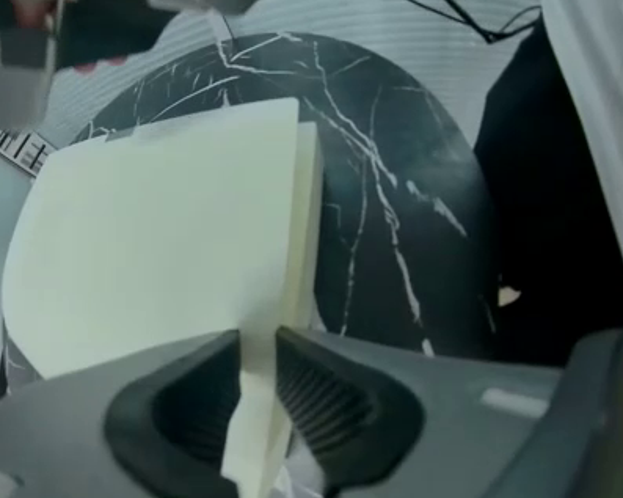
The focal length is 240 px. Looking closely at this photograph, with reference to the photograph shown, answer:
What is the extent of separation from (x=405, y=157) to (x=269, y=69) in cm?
23.5

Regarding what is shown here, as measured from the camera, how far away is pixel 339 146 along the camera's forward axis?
21.6cm

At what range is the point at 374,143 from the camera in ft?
0.692

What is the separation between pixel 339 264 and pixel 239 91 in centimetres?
26.9

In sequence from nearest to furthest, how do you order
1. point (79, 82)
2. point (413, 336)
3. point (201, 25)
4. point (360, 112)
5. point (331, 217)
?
point (413, 336), point (331, 217), point (360, 112), point (201, 25), point (79, 82)

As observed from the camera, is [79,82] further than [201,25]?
Yes

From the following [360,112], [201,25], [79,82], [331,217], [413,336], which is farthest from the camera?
[79,82]

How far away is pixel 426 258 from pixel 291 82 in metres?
0.255

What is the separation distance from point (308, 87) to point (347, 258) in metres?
0.214

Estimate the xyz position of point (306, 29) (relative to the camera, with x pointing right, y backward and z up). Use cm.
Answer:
(1.7, -35.1, 42.1)

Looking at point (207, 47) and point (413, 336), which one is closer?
point (413, 336)

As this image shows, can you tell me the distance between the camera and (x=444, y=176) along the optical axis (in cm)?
19.0

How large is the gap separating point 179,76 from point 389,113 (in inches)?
15.13

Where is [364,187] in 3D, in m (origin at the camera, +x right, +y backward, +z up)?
(0.046, -0.199, 0.050)

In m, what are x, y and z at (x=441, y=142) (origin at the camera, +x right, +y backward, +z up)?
(0.123, -0.201, 0.092)

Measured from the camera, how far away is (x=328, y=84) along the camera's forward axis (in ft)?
0.813

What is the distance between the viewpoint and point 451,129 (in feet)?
0.668

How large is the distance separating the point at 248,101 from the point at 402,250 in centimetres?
25.2

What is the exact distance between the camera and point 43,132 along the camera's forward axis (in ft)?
1.745

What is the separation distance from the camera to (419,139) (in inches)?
8.08

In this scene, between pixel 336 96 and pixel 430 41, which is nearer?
pixel 336 96

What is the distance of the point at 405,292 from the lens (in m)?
0.169

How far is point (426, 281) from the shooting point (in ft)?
0.554
